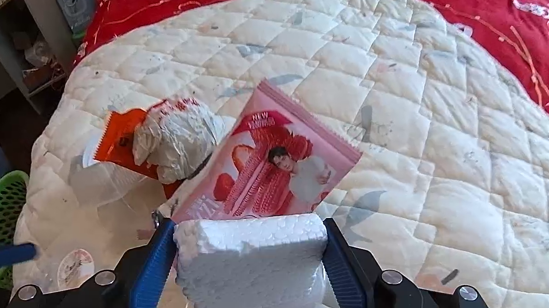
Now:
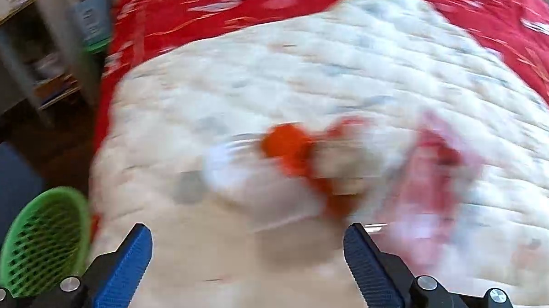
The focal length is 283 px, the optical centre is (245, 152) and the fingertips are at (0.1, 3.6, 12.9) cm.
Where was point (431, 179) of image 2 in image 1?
[242, 173]
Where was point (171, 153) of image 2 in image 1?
[74, 139]
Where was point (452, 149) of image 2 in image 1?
[289, 134]
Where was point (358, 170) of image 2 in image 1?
[161, 158]
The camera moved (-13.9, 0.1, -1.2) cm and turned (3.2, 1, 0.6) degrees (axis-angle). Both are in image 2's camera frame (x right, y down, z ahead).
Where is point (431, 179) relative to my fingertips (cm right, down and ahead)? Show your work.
Match in image 1: (242, 173)
Lens distortion: too large to triangulate
Depth by eye ≈ 17.5 cm
Right of the camera ≈ 13.7 cm
Down from the camera ≈ 2.0 cm
Offset = (right, down, depth) - fingertips = (13.7, 2.0, 17.5) - (0.1, 3.6, 12.9) = (13.6, -1.6, 4.6) cm
Between the fingers? no
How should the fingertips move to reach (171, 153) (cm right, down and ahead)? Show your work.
Match in image 1: (74, 139)
Lens distortion: too large to triangulate
Depth by eye ≈ 32.3 cm
Right of the camera ≈ -8.7 cm
Down from the camera ≈ 0.1 cm
Offset = (right, down, depth) - fingertips = (-8.7, 0.1, 32.3) - (0.1, 3.6, 12.9) = (-8.8, -3.5, 19.4) cm
Between the fingers? no
